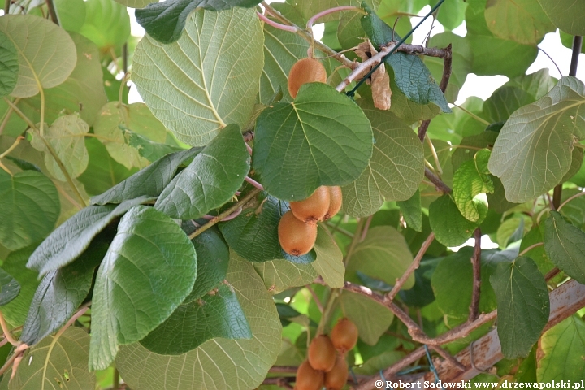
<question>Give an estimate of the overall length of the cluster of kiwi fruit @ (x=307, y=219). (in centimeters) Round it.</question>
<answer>10</answer>
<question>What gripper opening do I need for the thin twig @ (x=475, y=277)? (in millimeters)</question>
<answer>14</answer>
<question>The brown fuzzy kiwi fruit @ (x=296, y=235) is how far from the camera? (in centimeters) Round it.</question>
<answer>104</answer>
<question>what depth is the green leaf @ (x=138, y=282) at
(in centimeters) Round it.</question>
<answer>89</answer>
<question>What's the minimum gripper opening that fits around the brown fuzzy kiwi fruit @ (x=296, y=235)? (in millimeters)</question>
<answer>53</answer>
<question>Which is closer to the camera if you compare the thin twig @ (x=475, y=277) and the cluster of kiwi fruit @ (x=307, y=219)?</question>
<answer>cluster of kiwi fruit</answer>
